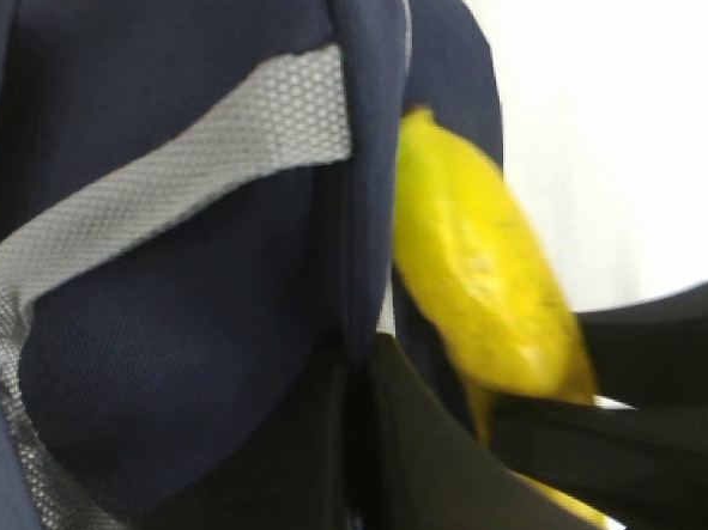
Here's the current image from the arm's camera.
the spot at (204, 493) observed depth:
6.4cm.
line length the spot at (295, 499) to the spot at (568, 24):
47.8cm.
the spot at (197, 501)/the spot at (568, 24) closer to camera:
The spot at (197, 501).
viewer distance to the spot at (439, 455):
7.6cm.
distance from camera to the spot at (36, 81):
11.9cm.
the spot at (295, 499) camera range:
6.4cm.
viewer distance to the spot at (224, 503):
6.2cm.
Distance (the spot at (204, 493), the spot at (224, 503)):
0.3cm.
